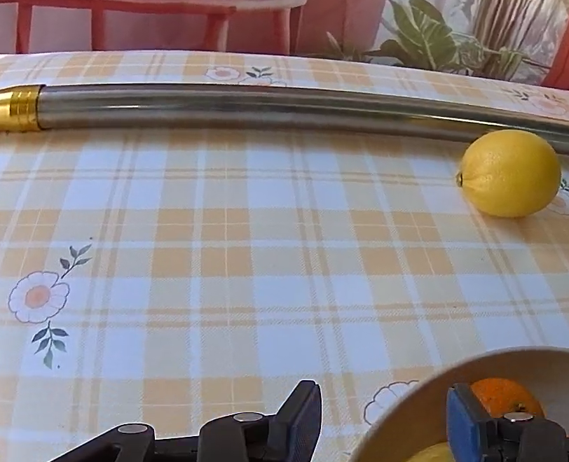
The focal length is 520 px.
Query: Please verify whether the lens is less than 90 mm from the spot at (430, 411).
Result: No.
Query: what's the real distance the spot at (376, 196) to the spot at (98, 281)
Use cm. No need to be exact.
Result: That's roughly 16 cm.
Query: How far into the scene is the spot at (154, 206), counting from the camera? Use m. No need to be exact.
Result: The spot at (154, 206) sits about 0.28 m away.
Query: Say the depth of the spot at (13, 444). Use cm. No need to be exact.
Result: I'd say 17 cm.
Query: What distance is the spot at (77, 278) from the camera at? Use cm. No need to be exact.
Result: Approximately 24 cm.
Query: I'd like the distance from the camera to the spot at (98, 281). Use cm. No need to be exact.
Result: Maybe 24 cm.
